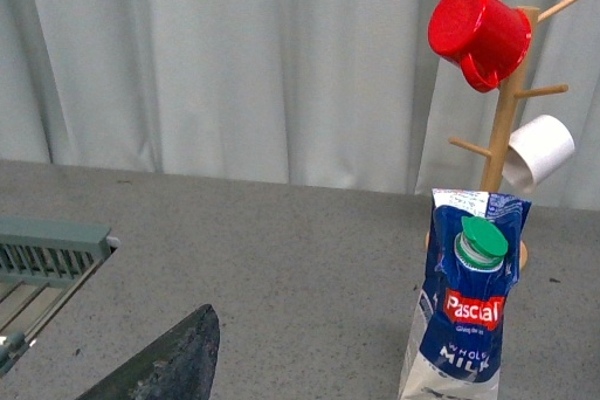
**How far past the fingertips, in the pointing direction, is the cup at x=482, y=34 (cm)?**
35.1 cm more.

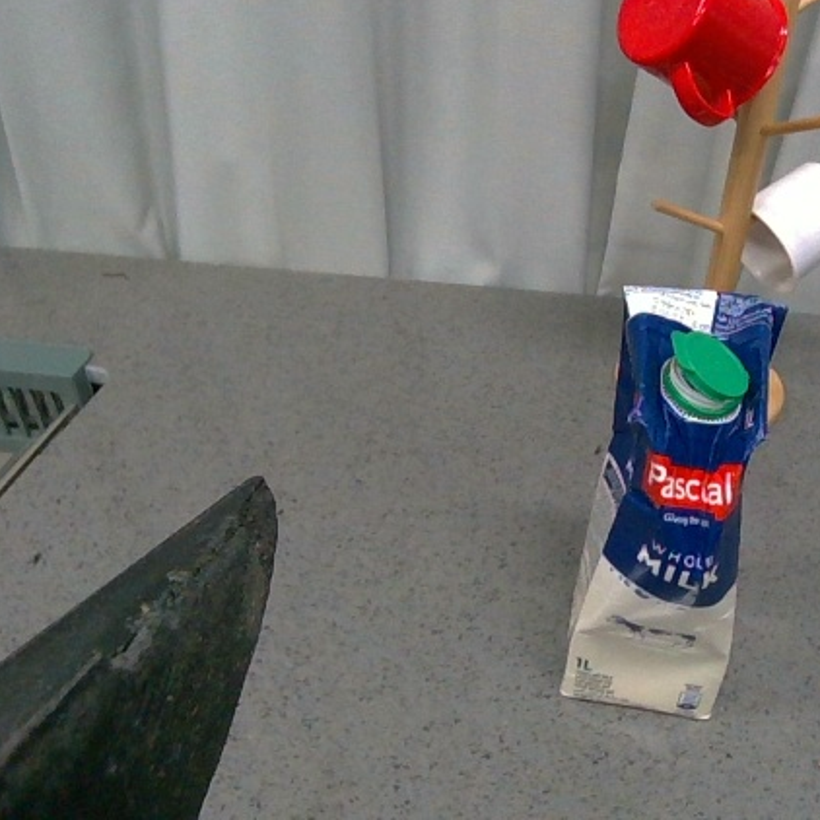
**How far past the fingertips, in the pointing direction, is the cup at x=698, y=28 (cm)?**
35.0 cm more.

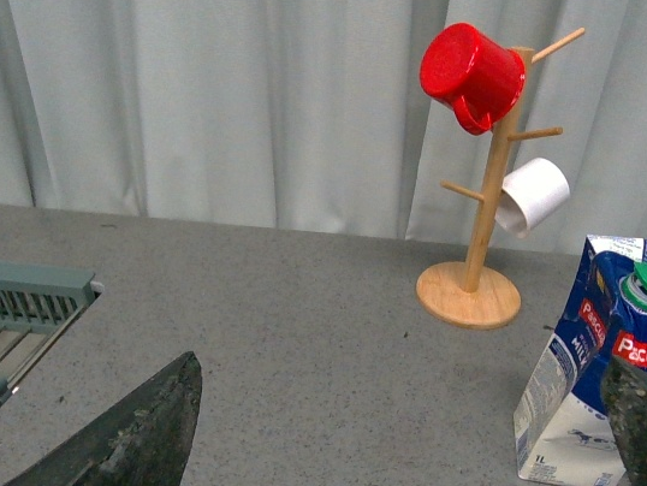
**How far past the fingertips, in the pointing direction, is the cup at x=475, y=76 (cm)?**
35.5 cm more.

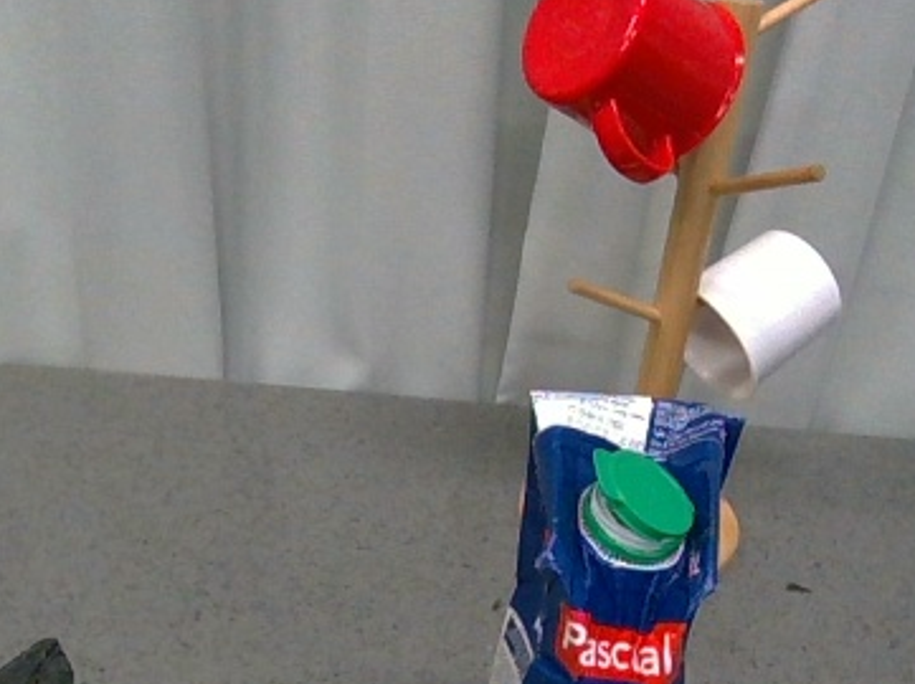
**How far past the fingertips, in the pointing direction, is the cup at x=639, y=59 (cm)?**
35.3 cm more.

